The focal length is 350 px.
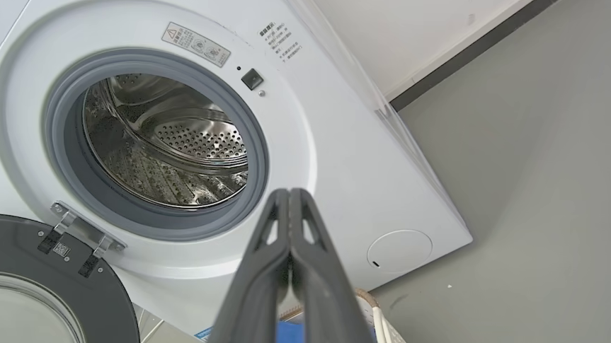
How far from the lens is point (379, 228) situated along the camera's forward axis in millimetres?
589

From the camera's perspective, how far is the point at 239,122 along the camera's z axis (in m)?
0.490

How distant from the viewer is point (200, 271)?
0.653 metres

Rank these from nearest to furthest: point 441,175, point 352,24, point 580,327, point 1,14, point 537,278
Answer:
point 1,14, point 580,327, point 537,278, point 441,175, point 352,24

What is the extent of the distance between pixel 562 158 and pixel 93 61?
774 millimetres

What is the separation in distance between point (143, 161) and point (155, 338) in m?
0.699

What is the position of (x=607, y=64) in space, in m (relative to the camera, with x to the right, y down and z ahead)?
(0.602, -0.215, 0.714)

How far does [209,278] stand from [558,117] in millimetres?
754

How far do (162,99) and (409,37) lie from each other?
2.274ft

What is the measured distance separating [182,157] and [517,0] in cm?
99.4

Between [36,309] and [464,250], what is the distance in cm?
71.5

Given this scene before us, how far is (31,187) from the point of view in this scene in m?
0.547

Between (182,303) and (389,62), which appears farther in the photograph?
(389,62)

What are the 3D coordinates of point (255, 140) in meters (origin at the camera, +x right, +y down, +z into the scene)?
(-0.074, -0.046, 0.507)

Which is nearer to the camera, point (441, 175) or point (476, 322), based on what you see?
point (476, 322)

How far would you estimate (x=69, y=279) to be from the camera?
20.97 inches

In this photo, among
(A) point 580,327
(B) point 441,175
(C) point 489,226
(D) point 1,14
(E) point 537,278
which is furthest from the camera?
(B) point 441,175

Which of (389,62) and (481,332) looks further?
(389,62)

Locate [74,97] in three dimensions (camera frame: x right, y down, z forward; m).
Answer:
(-0.320, -0.103, 0.464)

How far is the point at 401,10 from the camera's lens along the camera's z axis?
0.962m

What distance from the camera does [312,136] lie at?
0.485 metres

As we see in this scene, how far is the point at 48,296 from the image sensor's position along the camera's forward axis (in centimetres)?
50.0

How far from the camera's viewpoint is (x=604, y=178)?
57.4cm
